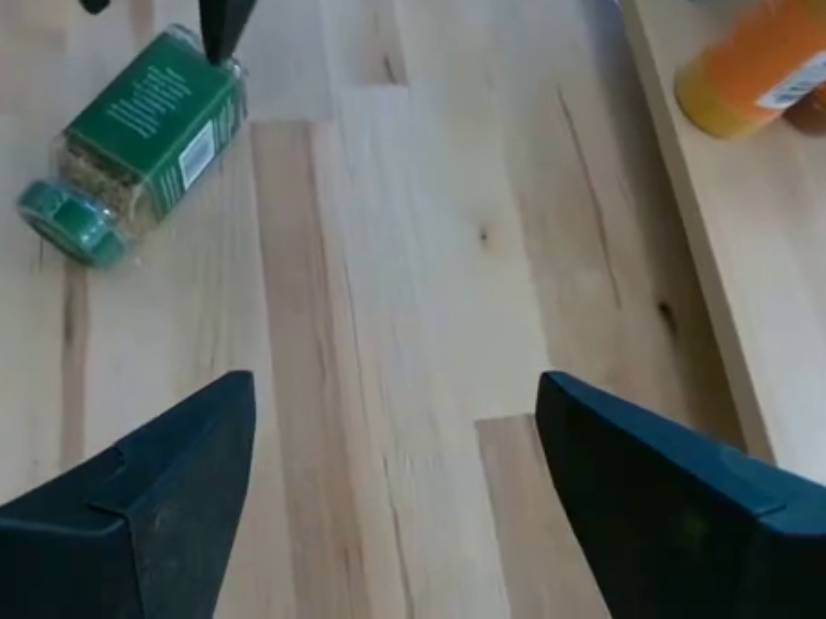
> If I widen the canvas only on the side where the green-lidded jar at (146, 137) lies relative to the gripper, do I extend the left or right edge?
left
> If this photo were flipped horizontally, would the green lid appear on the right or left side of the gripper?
right
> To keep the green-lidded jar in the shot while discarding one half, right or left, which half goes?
right
